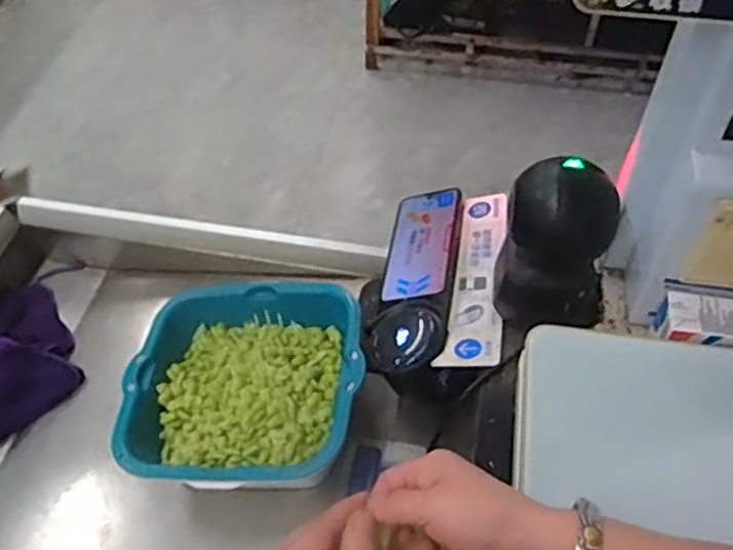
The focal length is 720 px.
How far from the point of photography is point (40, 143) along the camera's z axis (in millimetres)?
2332

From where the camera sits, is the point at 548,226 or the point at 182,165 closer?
the point at 548,226

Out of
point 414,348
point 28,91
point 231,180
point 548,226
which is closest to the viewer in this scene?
point 548,226

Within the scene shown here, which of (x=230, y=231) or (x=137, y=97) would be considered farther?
(x=137, y=97)

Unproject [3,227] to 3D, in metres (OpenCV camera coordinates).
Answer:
(-0.460, -0.060, 0.915)

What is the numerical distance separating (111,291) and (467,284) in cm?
49.8

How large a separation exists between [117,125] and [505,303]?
2.086 meters

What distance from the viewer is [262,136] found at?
8.008 feet

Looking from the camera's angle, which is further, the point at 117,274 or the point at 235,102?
the point at 235,102

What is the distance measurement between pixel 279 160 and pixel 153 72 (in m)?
0.657

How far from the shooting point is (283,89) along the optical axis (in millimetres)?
2570

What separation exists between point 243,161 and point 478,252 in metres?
1.715

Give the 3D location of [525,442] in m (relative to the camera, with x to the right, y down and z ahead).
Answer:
(0.116, 0.122, 0.527)

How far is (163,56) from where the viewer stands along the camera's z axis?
2.586 metres

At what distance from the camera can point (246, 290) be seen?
31.28 inches

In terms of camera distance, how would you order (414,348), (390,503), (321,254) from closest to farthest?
(390,503)
(414,348)
(321,254)

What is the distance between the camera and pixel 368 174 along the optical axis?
7.555 ft

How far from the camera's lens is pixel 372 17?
2758 mm

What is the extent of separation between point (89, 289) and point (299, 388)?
401 mm

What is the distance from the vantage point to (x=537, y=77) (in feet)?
9.210

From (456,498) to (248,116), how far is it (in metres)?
2.251

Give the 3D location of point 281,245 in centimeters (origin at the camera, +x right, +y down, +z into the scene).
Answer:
(-10.7, -3.7, 91.5)

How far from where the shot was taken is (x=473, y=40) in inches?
110.77
